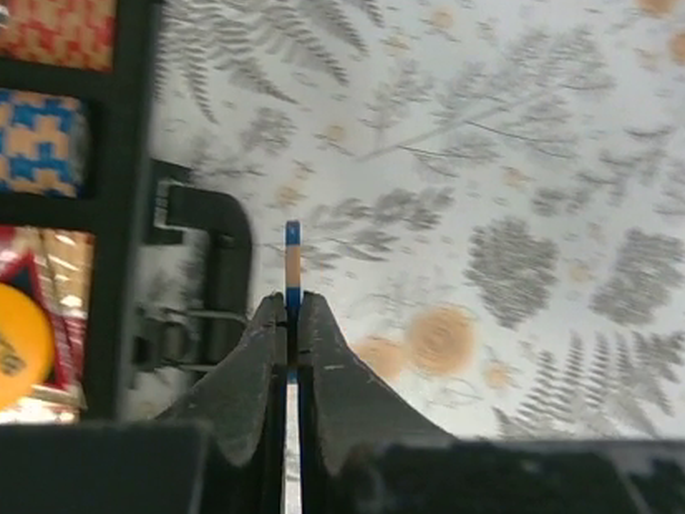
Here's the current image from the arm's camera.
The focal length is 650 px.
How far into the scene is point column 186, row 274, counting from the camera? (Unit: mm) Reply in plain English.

It's about 319 mm away.

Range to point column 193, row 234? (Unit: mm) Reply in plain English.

Looks like 318 mm.

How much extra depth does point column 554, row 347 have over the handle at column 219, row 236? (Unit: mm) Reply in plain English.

by 93 mm

